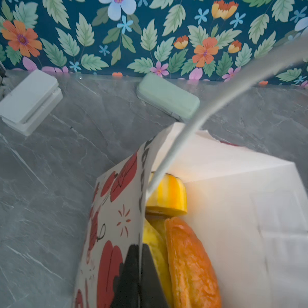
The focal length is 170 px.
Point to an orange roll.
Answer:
[189,260]

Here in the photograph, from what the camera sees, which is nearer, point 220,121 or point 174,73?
point 220,121

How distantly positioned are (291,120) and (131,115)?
490mm

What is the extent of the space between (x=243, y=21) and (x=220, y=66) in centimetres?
11.7

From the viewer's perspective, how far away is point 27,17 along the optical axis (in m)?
0.380

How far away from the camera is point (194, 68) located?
1.809 ft

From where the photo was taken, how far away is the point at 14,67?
476 millimetres

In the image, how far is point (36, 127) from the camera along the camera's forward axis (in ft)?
1.307

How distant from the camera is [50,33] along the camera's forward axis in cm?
41.5

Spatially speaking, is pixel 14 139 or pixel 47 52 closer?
pixel 14 139

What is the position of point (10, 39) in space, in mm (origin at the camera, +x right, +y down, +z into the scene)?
(-366, -273, 413)

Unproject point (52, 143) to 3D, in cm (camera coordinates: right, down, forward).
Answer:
(-24.3, -2.4, 39.2)

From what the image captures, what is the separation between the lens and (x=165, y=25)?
0.440 m

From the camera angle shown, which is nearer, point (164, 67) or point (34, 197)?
point (34, 197)

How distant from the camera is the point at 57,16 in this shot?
0.388 m

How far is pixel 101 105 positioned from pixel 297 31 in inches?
22.08

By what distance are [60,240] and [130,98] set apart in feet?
1.205

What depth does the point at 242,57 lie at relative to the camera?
21.30 inches
